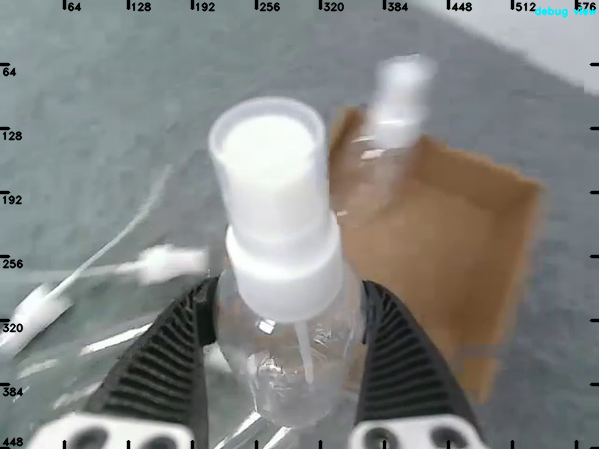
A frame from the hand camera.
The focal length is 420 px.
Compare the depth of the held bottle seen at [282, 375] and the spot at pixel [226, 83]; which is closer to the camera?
held bottle seen at [282, 375]
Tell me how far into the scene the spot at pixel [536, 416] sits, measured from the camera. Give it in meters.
0.300
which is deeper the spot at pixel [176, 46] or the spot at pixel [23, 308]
spot at pixel [176, 46]
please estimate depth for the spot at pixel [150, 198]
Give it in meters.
0.355
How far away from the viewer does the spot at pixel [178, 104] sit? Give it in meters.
0.390
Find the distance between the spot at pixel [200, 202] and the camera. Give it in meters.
0.357
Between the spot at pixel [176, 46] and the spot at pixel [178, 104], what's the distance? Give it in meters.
0.065
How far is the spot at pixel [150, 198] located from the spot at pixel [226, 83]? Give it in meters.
0.133
